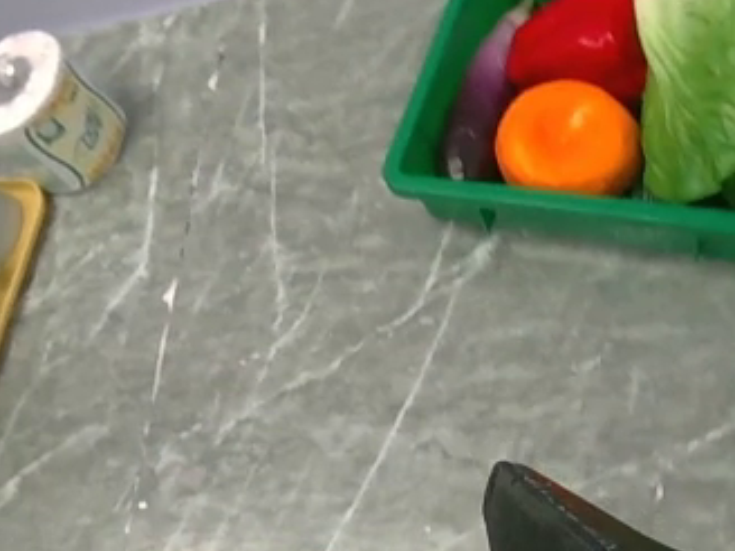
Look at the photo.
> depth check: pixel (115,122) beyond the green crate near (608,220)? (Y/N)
Y
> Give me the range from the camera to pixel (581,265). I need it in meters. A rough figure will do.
~0.56 m
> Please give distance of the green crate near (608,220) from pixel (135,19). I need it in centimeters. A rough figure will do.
~51 cm
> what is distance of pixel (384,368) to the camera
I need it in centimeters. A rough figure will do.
~57 cm
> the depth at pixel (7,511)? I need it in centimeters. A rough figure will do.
~62 cm
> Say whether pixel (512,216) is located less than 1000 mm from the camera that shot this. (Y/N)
Y
